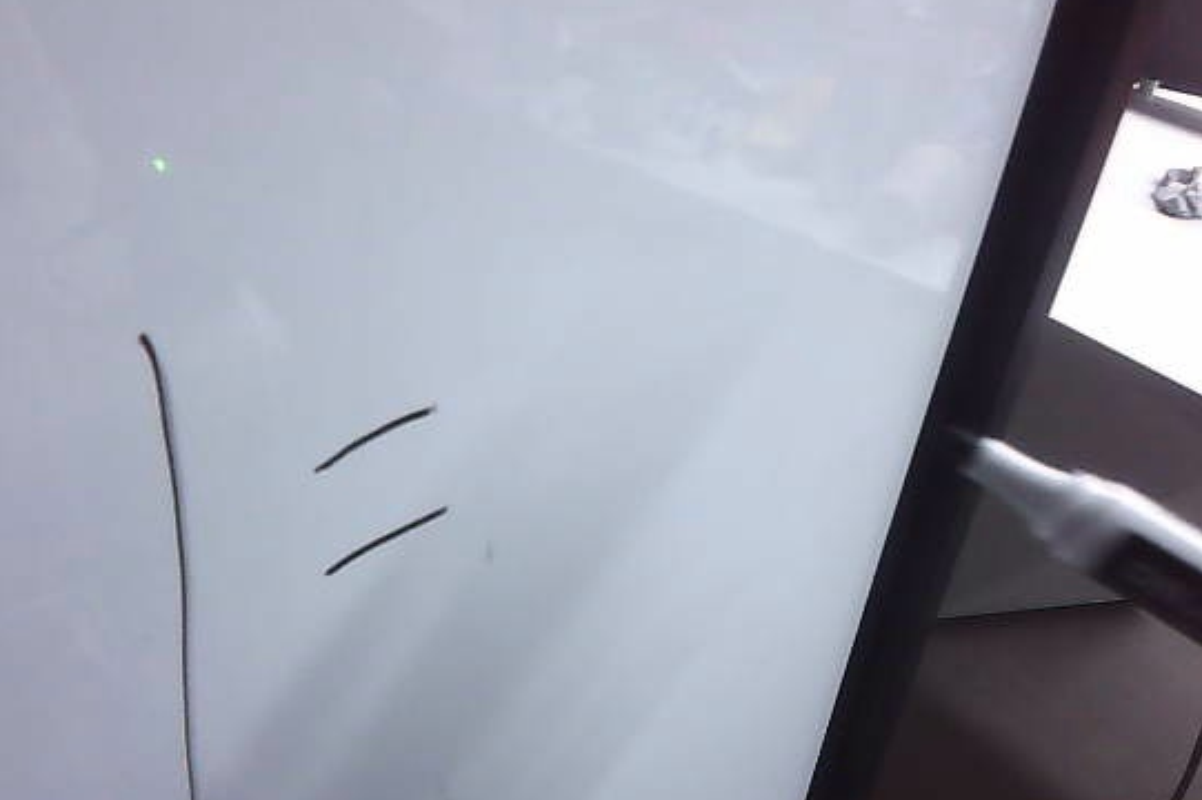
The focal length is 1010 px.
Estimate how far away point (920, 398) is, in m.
0.375
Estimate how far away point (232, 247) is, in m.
0.169
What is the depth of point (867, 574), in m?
0.426
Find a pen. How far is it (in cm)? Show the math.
Pixel: (1096, 525)
Opposite edges: (1126, 593), (1173, 515)
Apparent size = sqrt((1173 - 1126)^2 + (593 - 515)^2) = 91 px
True size ≈ 1.3 cm
Distance from the camera = focal length * true size / apparent size = 1010 * 1.3 / 91 = 14.4 cm
